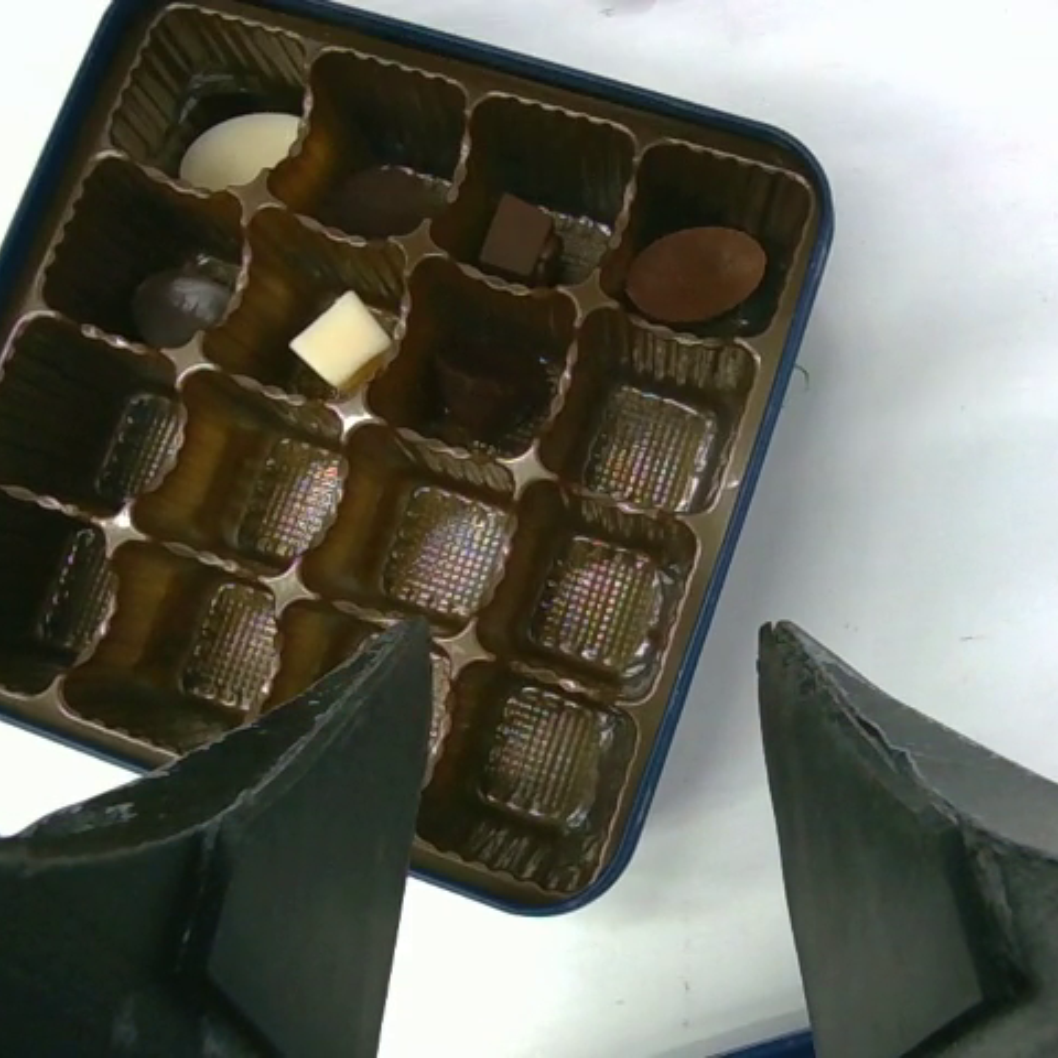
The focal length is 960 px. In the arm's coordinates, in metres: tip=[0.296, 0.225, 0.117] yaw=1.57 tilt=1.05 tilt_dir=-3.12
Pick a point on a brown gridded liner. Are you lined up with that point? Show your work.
Brown gridded liner: at (195, 516)
Spot straight below the gripper: (608, 658)
Error right in the image ≈ -0.106 m
Error up in the image ≈ 0.035 m
Image right, in the arm's axes = (cos(yaw), sin(yaw)) = (cos(1.57), sin(1.57)) = (0.001, 1.000)
Image up, in the arm's axes = (-sin(yaw), cos(yaw)) = (-1.000, 0.001)
Move = error right × image right + error up × image up = -0.106 × (0.001, 1.000) + 0.035 × (-1.000, 0.001) = (-0.035, -0.106) m
Target = tip + move = (0.296, 0.225) + (-0.035, -0.106) = (0.261, 0.119) m
Length of the move = √((-0.035)² + (-0.106)²) = 0.112 m
Lined up (within 0.02 m)? 0.112 ≥ 0.02, so no
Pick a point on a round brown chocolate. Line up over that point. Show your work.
Round brown chocolate: at (693, 276)
Spot straight below the gripper: (608, 658)
Error right in the image ≈ 0.023 m
Error up in the image ≈ 0.098 m
Image right, in the arm's axes = (cos(yaw), sin(yaw)) = (cos(1.57), sin(1.57)) = (0.001, 1.000)
Image up, in the arm's axes = (-sin(yaw), cos(yaw)) = (-1.000, 0.001)
Move = error right × image right + error up × image up = 0.023 × (0.001, 1.000) + 0.098 × (-1.000, 0.001) = (-0.098, 0.023) m
Target = tip + move = (0.296, 0.225) + (-0.098, 0.023) = (0.198, 0.248) m
Length of the move = √((-0.098)² + 0.023²) = 0.101 m
Lined up to begin with (within 0.02 m)? 0.101 ≥ 0.02, so no
